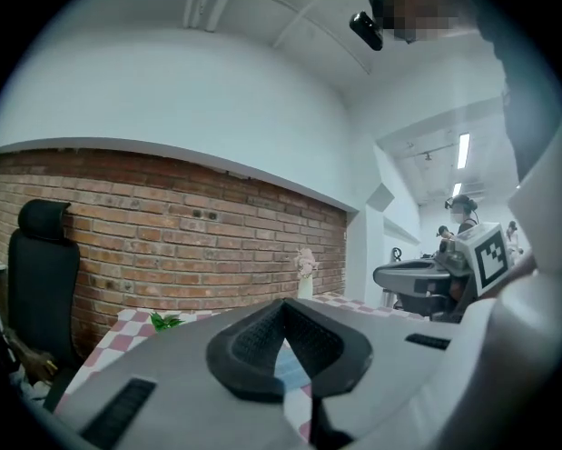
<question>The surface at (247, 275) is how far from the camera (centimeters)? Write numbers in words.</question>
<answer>Sixty-six centimetres.</answer>
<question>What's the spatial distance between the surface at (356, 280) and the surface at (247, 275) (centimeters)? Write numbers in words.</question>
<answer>Eighty-nine centimetres.</answer>
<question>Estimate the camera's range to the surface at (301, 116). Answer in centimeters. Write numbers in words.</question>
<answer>Eighty-four centimetres.</answer>
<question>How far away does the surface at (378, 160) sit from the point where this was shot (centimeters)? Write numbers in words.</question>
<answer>Ninety-eight centimetres.</answer>
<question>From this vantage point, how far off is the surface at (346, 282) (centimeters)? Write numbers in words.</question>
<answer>One hundred seven centimetres.</answer>
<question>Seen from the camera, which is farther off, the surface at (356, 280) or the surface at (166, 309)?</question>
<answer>The surface at (356, 280).</answer>
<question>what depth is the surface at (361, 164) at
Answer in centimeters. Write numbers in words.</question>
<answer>One hundred nine centimetres.</answer>
